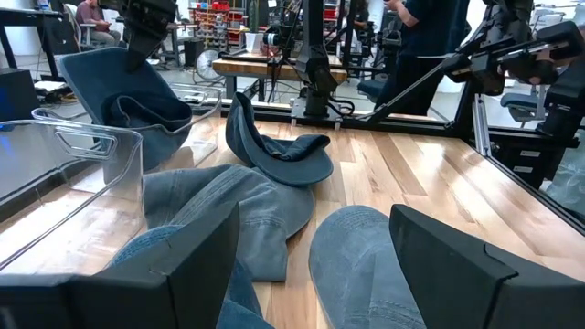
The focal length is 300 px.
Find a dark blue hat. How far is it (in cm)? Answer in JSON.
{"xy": [293, 161], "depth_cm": 48.8}
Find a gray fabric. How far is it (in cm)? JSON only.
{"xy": [366, 298], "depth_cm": 20.7}
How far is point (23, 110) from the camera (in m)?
2.92
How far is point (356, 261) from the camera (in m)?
0.25
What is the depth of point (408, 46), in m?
2.33
